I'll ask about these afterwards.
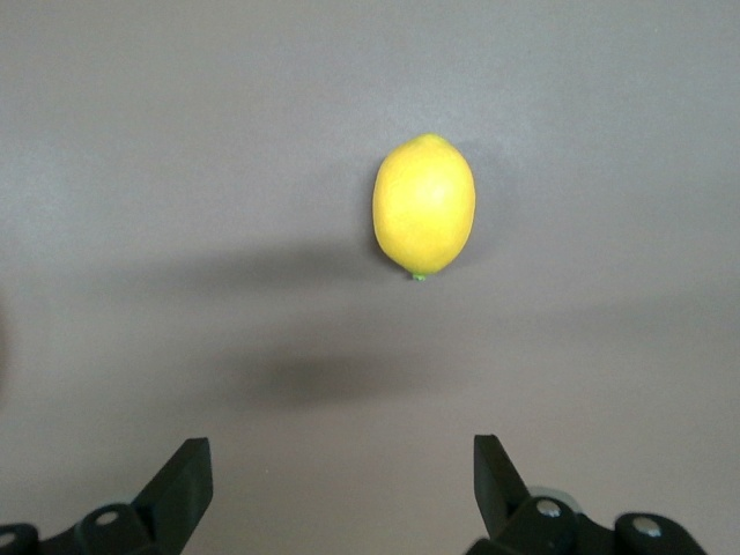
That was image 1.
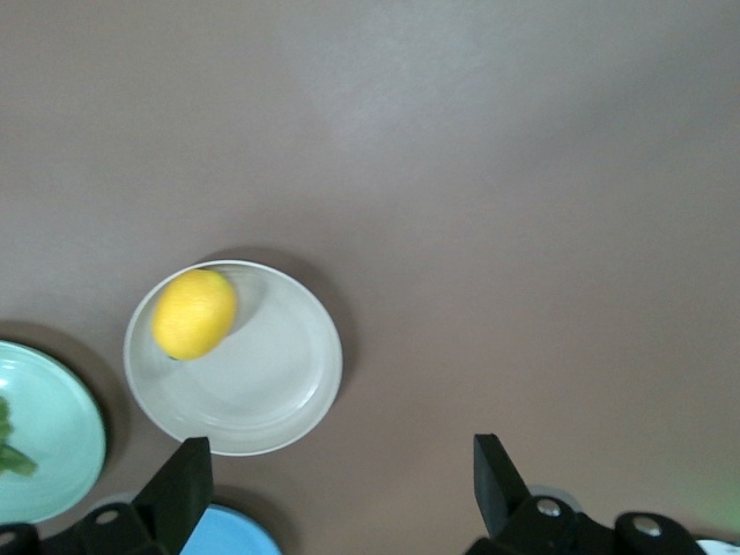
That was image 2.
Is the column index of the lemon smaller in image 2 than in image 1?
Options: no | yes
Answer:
yes
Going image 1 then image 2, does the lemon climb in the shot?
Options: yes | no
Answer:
no
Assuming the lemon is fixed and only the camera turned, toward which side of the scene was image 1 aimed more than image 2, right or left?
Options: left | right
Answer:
left
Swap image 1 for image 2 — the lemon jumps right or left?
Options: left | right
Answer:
left
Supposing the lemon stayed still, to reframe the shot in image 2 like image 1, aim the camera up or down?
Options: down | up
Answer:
down
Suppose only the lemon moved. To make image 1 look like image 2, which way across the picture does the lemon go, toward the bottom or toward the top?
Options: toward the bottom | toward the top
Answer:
toward the bottom
